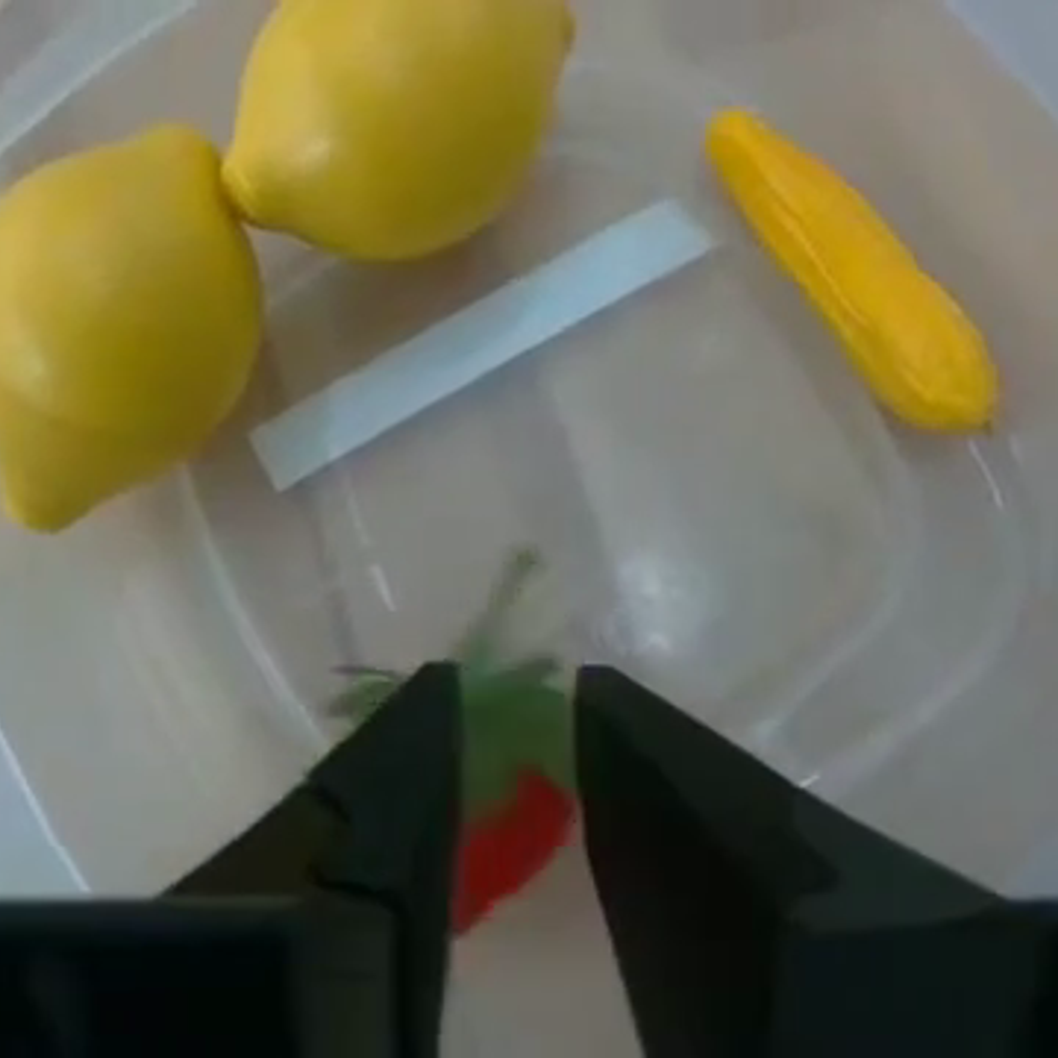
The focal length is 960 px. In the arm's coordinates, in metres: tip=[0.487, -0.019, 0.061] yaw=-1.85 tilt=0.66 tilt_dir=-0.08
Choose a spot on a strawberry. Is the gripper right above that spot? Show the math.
Strawberry: pixel (498, 839)
Where the gripper would land: (539, 739)
Offset right in the image ≈ -0.007 m
Offset up in the image ≈ -0.015 m
Image right, in the arm's axes = (cos(yaw), sin(yaw)) = (cos(-1.85), sin(-1.85)) = (-0.276, -0.961)
Image up, in the arm's axes = (-sin(yaw), cos(yaw)) = (0.961, -0.276)
Move = offset right × image right + offset up × image up = -0.007 × (-0.276, -0.961) + (-0.015) × (0.961, -0.276) = (-0.012, 0.011) m
Target = tip + move = (0.487, -0.019) + (-0.012, 0.011) = (0.475, -0.008) m
Distance to move = √((-0.012)² + 0.011²) = 0.016 m
Lined up (within 0.02 m)? 0.016 < 0.02, so yes
